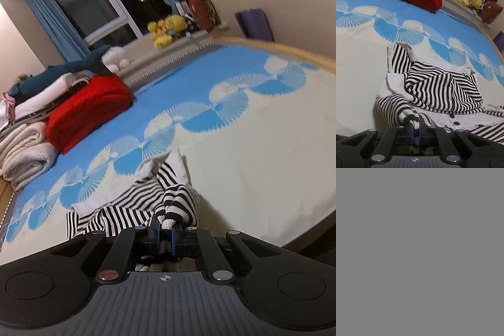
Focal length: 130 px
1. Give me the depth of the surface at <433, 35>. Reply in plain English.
The camera is 72.0cm from the surface at <433, 35>.
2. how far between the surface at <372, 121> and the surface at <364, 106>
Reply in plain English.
4.6cm
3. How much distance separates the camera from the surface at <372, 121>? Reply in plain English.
Its depth is about 29.6cm.
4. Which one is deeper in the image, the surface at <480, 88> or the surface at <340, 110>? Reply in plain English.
The more distant is the surface at <480, 88>.
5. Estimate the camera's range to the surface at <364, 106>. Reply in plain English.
About 30.9cm from the camera.
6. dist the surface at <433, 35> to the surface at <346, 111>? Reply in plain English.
Just about 63.1cm.
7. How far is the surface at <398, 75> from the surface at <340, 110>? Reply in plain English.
My estimate is 20.3cm.
